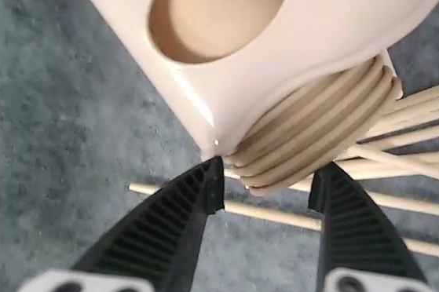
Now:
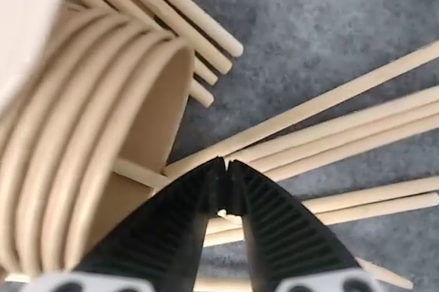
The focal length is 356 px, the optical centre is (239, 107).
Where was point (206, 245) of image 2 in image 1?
[404, 170]
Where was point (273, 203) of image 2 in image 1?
on the gripper
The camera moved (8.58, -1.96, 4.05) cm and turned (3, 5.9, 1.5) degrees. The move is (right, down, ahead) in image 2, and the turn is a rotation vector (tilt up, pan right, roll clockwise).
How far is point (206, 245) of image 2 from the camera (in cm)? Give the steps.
In image 1: (404, 170)
Lens distortion: small
With the camera's turn undone = (404, 170) rotated by (-3, -5.9, -1.5) degrees = (365, 183)
Disparity in x = 365 - 206 = 159 px
Pixels from centre = 365 - 239 = 126 px
Depth = (focal length × move right - pixels from centre × move ahead) / disparity = (356 × 8.58 - 126 × 4.05) / 159 = (3054.48 - 510.3) / 159 = 2544.18 / 159 = 16.0 cm
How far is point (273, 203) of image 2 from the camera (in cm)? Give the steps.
In image 1: it moves with the camera, so can't triangulate
Depth ≈ 10.6 cm
